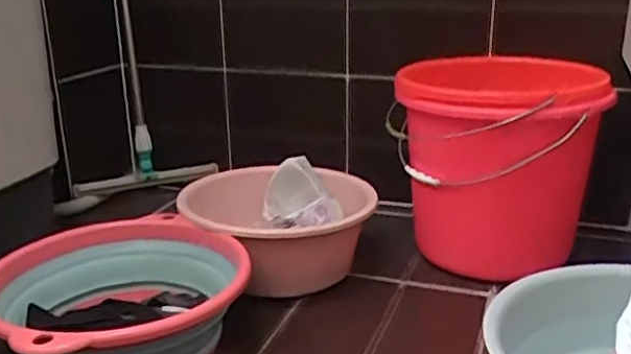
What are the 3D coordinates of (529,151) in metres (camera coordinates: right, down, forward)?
(0.323, -0.038, 0.980)

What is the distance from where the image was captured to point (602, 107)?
1050mm

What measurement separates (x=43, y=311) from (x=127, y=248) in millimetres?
158

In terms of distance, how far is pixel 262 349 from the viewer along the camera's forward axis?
0.964 meters

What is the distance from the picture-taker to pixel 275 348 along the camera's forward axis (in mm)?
980

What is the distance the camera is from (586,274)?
0.864 m

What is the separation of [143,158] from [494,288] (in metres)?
0.876

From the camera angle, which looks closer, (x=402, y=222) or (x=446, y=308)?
(x=446, y=308)

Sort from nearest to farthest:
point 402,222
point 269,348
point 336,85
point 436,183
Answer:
point 269,348
point 436,183
point 402,222
point 336,85

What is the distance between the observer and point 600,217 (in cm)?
132.4

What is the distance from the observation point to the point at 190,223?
1.041 metres

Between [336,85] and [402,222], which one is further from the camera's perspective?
[336,85]

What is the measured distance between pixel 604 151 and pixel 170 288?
34.27 inches

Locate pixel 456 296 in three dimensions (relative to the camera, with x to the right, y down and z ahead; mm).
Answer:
(234, 199, 1082)

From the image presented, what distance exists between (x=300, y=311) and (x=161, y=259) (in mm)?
239

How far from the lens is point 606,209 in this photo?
131.8cm

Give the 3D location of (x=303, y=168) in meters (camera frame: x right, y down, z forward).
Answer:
(-0.024, -0.016, 1.268)

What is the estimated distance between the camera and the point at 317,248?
1.052m

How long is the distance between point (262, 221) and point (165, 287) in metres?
0.308

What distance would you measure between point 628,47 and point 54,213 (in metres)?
1.170

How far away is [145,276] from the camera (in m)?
1.031

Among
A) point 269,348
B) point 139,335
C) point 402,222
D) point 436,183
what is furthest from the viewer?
point 402,222

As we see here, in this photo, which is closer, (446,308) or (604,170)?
(446,308)
